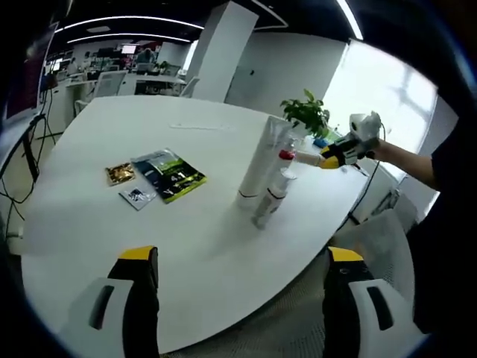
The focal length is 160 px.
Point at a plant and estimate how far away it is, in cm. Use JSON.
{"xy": [308, 112], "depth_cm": 93.1}
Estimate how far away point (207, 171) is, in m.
0.378
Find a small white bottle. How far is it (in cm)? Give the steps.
Position in the image: (276, 193)
Endpoints: (264, 193), (281, 203)
Size in the image = sqrt((281 - 264)**2 + (203 - 193)**2) = 20 px
True size ~ 3.3 cm
Distance from the camera = focal length * true size / size in the image = 160 * 3.3 / 20 = 26.4 cm
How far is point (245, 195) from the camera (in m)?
0.300
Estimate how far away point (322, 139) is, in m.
1.140
